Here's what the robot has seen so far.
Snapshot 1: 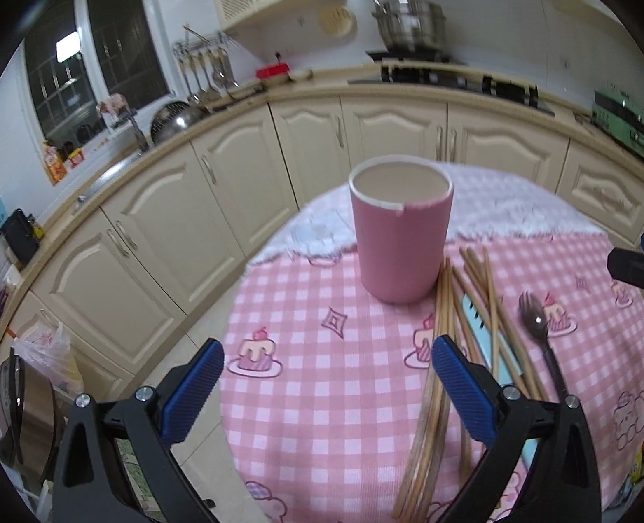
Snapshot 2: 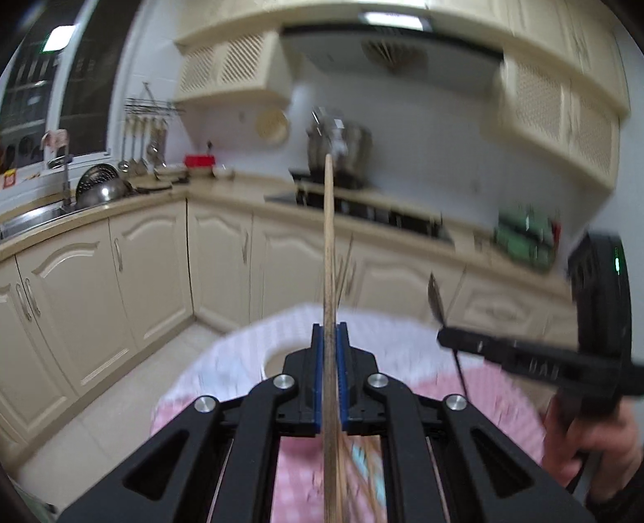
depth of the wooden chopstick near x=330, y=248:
0.146 metres
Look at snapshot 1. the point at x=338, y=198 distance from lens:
0.369 metres
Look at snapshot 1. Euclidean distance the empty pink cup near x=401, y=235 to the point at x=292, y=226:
0.198 metres
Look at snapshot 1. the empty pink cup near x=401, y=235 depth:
0.170 metres
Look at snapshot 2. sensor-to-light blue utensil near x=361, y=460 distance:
0.217 metres
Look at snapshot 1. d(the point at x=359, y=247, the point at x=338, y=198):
0.170 metres
